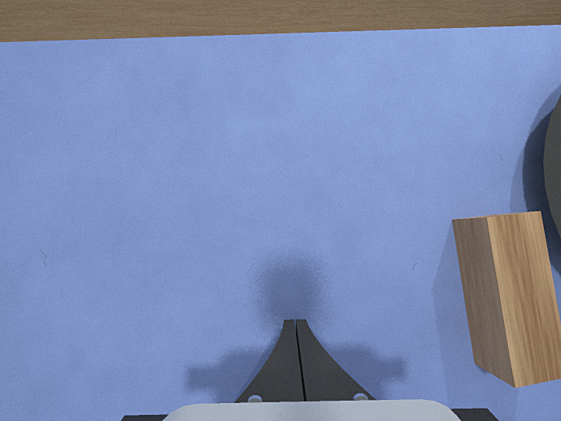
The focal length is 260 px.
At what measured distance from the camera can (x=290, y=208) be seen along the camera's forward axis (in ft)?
0.53

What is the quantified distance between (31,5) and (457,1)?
5.262 ft

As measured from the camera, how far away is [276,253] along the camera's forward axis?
15.8 centimetres

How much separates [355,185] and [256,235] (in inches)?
2.80

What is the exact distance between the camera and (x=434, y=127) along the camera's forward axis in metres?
0.18

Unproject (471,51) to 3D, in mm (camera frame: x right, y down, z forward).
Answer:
(136, -113, 184)

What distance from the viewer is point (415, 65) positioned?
178mm

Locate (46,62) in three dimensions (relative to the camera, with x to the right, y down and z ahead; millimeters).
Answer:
(-138, -87, 153)

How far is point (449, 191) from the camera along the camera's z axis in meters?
0.17

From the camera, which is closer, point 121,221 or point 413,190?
point 121,221

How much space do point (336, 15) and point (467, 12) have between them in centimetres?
55.9

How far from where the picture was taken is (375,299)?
0.16m

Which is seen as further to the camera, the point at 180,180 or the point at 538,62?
the point at 538,62

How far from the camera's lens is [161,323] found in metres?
0.15

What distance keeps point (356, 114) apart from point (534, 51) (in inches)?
5.80

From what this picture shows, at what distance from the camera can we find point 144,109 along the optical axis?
156 millimetres
